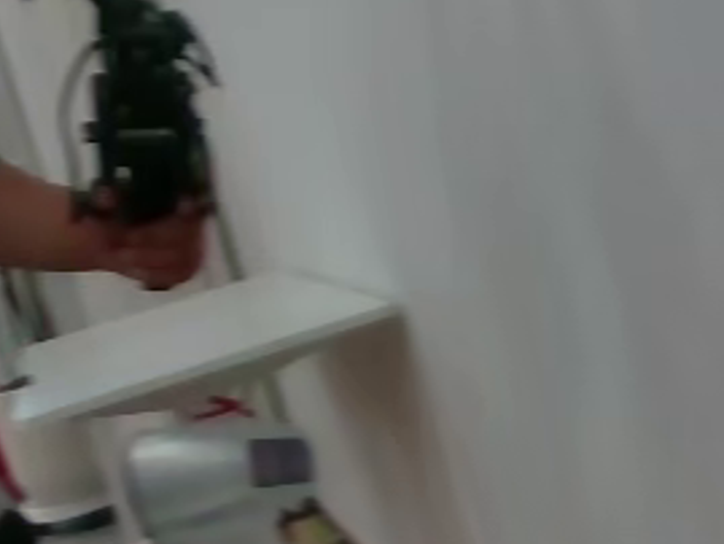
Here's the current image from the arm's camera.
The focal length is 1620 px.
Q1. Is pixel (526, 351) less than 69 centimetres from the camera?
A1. No.

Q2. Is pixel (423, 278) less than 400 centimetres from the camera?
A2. Yes.

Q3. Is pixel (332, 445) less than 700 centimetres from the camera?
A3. Yes.

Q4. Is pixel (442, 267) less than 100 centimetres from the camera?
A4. No.

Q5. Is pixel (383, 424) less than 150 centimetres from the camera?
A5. No.

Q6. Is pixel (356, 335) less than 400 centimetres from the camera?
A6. Yes.

